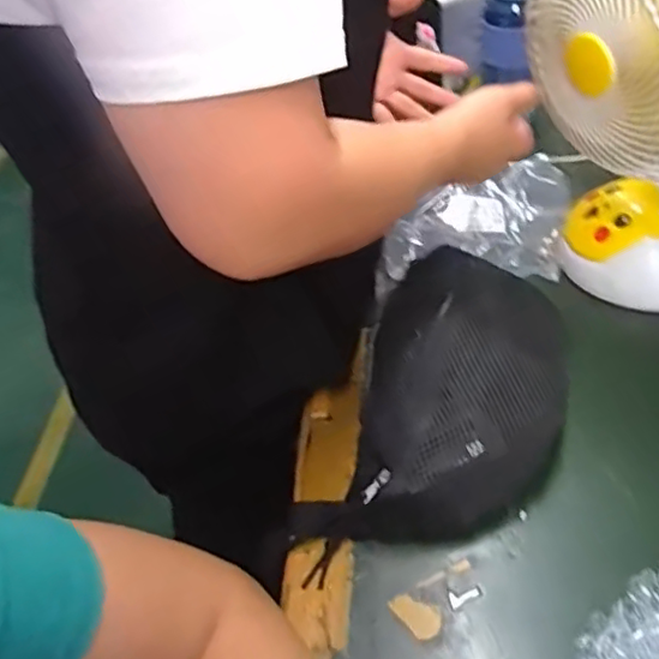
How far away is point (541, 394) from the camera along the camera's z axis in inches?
18.95

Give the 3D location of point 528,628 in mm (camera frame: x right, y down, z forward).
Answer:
(126, 187, 406)

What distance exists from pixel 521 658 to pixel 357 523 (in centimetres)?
13.2

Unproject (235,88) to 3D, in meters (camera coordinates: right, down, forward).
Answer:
(-0.039, -0.105, 0.301)

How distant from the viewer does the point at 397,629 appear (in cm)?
41.3

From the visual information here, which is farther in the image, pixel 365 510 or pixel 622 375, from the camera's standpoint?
pixel 622 375

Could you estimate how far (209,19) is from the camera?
28.6 centimetres

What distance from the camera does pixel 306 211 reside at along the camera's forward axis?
0.345 metres

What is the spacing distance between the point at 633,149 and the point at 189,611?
425mm

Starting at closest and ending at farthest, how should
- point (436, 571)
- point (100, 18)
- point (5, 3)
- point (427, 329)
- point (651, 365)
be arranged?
point (100, 18) → point (5, 3) → point (436, 571) → point (427, 329) → point (651, 365)

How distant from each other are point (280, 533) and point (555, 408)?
0.233 metres

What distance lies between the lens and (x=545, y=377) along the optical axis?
19.41 inches

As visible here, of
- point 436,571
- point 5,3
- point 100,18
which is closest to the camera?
point 100,18

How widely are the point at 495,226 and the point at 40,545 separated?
0.506m

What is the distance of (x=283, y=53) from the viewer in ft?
1.002

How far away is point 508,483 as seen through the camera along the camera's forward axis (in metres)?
0.448

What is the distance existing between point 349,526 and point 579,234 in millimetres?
344

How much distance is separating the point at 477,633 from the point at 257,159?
12.12 inches

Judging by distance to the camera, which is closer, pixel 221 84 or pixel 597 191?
pixel 221 84

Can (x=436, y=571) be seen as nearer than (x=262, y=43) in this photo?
No

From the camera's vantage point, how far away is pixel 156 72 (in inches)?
11.54

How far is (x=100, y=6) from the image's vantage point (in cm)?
28.5

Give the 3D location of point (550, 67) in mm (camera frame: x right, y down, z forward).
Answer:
(177, -207, 516)
